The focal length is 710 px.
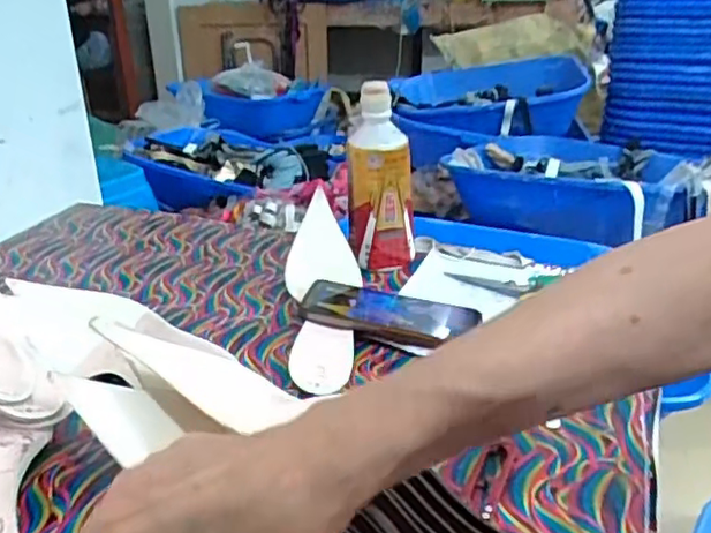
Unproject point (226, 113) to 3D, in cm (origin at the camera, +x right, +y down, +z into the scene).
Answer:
(-49.6, -58.6, 267.5)

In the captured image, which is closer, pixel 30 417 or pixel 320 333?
pixel 30 417

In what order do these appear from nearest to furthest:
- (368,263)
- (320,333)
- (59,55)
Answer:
(320,333), (368,263), (59,55)

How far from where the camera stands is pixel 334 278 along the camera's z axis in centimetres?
71.4

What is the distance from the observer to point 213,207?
6.371 feet

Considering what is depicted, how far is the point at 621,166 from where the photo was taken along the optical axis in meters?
2.068

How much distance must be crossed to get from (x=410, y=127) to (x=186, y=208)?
69.8 centimetres

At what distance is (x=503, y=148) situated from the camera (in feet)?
6.850

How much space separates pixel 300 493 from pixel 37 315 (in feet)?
1.439

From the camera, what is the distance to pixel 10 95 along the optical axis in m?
0.881

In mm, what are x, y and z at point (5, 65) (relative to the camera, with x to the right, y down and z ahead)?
(-445, -255, 872)

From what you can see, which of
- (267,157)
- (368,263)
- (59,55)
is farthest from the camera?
(267,157)

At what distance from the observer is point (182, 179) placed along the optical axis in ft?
6.418

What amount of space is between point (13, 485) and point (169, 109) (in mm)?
2281

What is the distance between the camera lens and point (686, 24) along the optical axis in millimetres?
2251

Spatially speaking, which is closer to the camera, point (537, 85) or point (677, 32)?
point (677, 32)

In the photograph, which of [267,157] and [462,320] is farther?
[267,157]

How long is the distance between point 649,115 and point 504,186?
0.790 metres

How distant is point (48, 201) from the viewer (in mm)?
962

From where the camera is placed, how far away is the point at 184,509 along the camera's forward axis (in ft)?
0.842

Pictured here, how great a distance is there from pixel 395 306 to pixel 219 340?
0.169 metres

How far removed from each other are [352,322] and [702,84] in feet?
6.399

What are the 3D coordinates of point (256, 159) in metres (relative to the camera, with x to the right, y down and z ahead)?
(-0.298, -0.320, 2.100)
